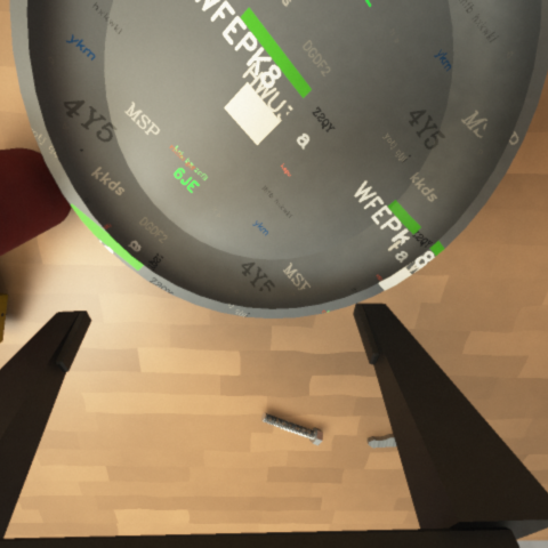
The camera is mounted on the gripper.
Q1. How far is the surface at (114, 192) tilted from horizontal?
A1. ~36°.

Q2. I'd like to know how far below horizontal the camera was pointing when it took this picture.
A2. ~65°.

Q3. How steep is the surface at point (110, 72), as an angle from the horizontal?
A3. ~1°.

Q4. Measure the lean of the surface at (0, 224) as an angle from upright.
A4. ~0°.

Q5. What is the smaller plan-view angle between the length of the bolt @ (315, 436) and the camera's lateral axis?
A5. ~29°.

